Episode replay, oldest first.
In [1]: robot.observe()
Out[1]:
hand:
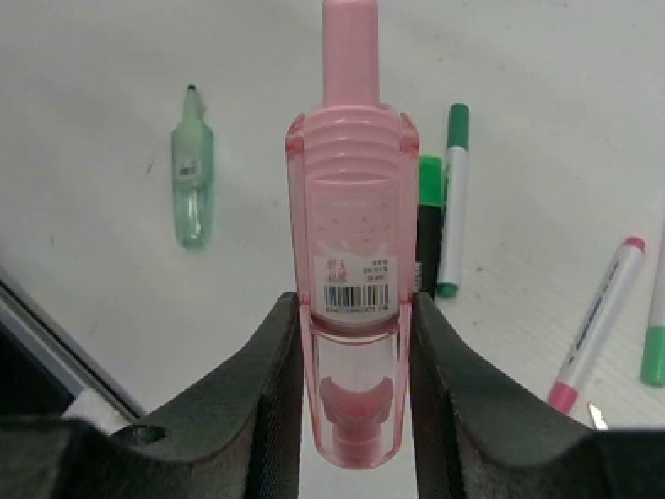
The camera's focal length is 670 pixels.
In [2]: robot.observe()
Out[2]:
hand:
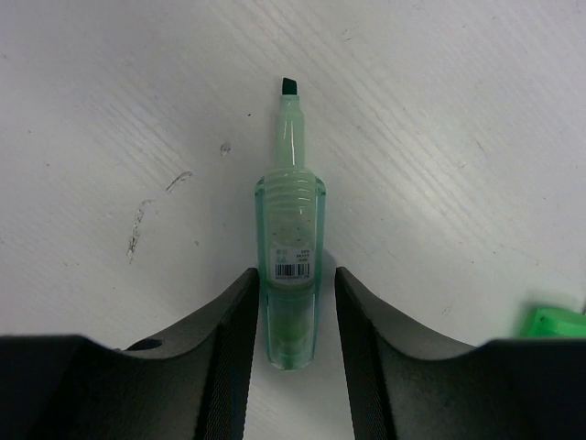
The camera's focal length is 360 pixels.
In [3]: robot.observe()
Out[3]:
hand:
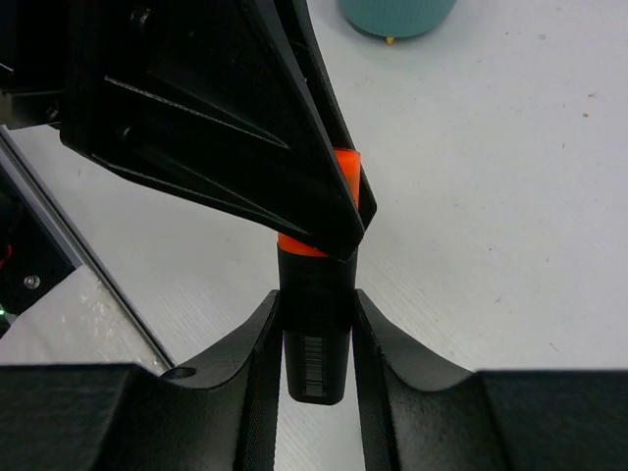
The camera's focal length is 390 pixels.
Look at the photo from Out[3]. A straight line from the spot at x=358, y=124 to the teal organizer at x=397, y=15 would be 12 cm long.
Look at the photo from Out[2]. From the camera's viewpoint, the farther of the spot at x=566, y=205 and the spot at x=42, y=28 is the spot at x=566, y=205.
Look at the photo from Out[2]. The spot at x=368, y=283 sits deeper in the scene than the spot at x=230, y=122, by 2 cm.
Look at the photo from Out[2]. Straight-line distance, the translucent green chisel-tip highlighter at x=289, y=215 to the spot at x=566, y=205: 12 cm.
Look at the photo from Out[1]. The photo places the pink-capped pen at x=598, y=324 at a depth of 35 cm.
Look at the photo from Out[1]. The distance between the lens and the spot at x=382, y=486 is 36 cm.
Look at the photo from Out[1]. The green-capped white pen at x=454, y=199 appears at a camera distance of 39 cm.
